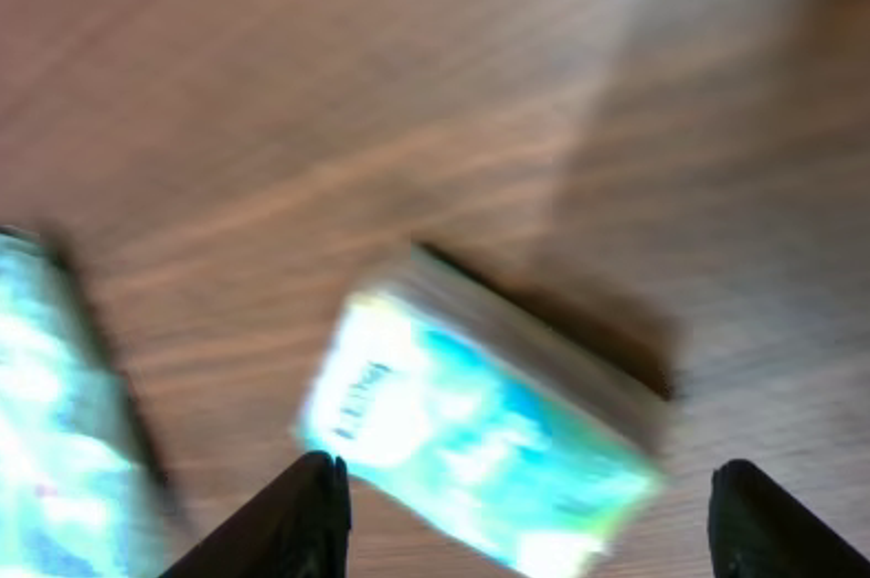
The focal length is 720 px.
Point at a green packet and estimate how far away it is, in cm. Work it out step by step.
Location: (471, 411)
Edges: (426, 518), (545, 327)
Apparent size = √((545 - 426)² + (518 - 327)²) = 225 px
Actual size ≈ 5.0 cm
Distance = focal length · actual size / apparent size = 720 · 5.0 / 225 = 16.0 cm
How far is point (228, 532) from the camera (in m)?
0.070
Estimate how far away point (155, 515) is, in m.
0.232
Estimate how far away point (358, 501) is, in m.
0.217
